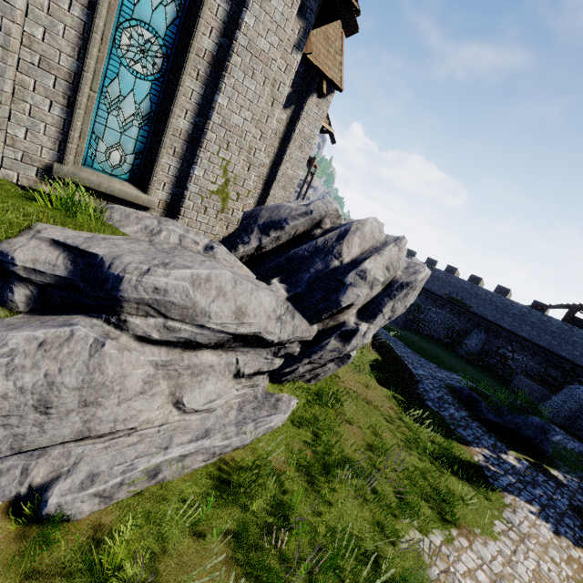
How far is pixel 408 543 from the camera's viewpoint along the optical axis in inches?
260

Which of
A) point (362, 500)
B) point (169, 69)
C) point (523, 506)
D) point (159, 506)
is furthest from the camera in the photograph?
point (523, 506)

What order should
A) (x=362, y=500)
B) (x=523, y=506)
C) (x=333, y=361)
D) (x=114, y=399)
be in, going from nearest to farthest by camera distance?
(x=114, y=399), (x=362, y=500), (x=333, y=361), (x=523, y=506)

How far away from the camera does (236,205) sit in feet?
23.8

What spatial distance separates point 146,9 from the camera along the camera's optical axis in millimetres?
5078

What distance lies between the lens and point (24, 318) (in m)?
4.09

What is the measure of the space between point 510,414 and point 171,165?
1801 centimetres

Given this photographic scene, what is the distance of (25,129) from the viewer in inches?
190

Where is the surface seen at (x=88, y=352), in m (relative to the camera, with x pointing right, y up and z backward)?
(-2.64, -0.79, -3.79)

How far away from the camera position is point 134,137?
5.76 meters

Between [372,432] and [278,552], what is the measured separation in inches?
198

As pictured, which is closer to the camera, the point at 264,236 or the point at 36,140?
the point at 36,140

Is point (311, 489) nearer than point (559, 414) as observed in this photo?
Yes

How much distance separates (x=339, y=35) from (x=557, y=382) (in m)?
29.8

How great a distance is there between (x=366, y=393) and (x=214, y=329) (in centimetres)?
885

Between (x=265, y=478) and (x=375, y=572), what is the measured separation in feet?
8.78

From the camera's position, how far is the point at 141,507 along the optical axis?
14.8ft

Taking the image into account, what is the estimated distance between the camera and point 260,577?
4.62m

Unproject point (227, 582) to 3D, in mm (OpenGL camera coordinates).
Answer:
(-959, -4345, -4352)

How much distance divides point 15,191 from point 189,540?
627cm

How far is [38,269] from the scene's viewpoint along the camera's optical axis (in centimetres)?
415

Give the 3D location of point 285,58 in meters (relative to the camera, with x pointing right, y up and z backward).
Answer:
(-0.13, 5.11, -6.39)
